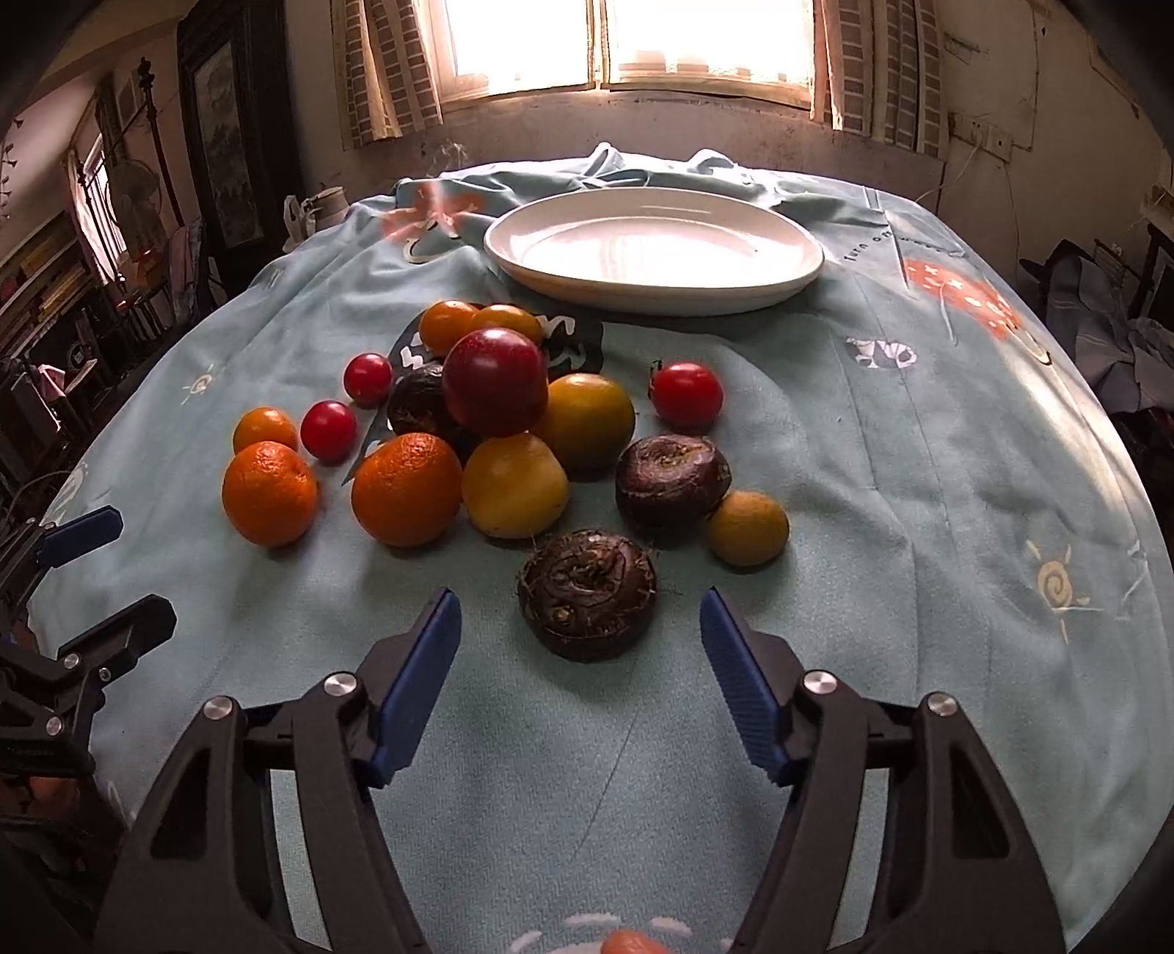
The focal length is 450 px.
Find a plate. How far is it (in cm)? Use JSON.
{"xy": [646, 249], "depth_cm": 32.7}
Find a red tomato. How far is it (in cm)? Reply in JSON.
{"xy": [687, 392], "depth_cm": 18.5}
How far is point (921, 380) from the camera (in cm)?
19.9
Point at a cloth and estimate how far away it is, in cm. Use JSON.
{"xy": [569, 787], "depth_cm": 10.2}
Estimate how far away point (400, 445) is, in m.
0.153
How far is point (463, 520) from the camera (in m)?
0.171
